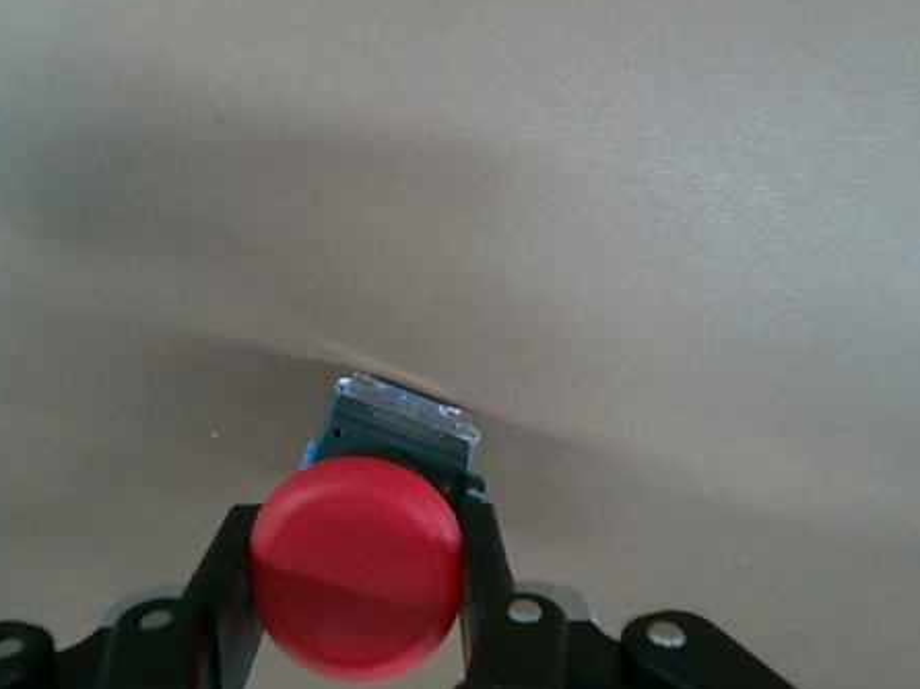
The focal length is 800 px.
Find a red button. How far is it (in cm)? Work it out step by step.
Location: (353, 539)
Edge pixels: (355, 458), (355, 679)
Size in pixels = 679 − 458 = 221 px
Physical size ≈ 4.0 cm
Distance = focal length × physical size / size in pixels = 800 × 4.0 / 221 = 14.5 cm
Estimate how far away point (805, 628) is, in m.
0.226
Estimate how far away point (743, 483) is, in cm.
22.1
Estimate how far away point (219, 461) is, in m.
0.227
